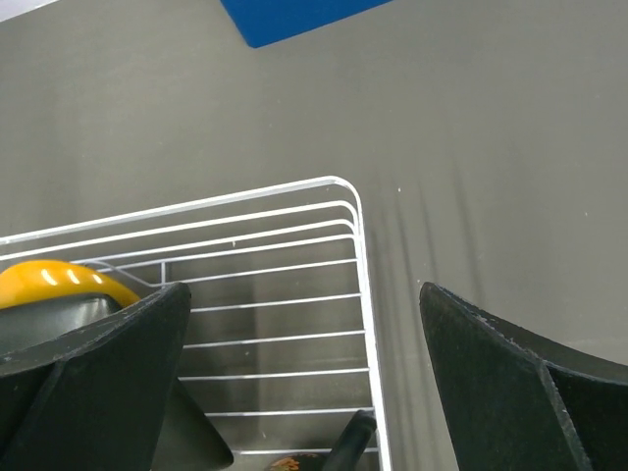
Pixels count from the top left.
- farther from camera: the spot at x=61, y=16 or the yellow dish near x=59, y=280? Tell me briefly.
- I think the spot at x=61, y=16.
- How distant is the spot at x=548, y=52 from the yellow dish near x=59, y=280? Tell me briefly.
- Roughly 0.452 m.
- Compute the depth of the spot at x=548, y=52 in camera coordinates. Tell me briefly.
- Around 0.339 m.
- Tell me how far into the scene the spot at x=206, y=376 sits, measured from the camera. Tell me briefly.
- The depth is 0.362 m.
